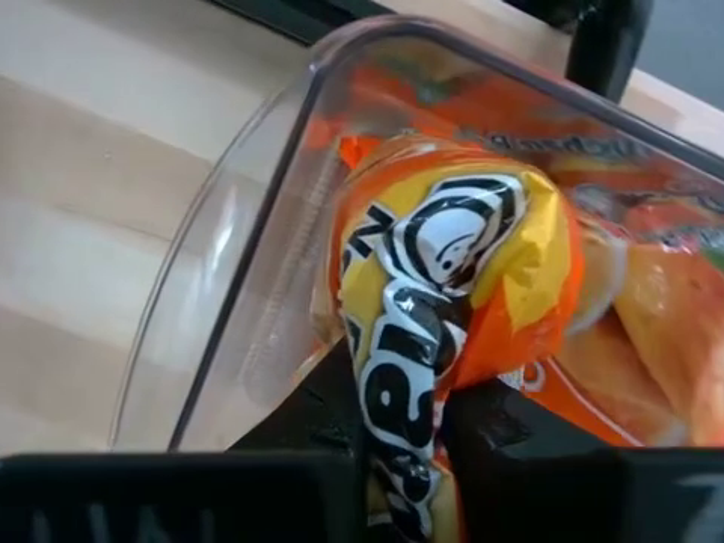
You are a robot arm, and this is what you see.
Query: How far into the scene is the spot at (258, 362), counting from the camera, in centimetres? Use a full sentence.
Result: The depth of the spot at (258, 362) is 20.6 cm.
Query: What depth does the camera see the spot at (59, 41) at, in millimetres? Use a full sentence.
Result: Measured from the camera, the spot at (59, 41) is 172 mm away.
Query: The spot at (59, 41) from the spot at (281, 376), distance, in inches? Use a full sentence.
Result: In the real scene, the spot at (59, 41) and the spot at (281, 376) are separated by 5.9 in, point to point.
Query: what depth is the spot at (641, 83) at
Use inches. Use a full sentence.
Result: Relative to the camera, the spot at (641, 83) sits at a depth of 7.6 in.
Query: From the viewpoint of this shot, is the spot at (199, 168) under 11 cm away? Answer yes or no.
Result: no
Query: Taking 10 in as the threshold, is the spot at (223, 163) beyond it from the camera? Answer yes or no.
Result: no
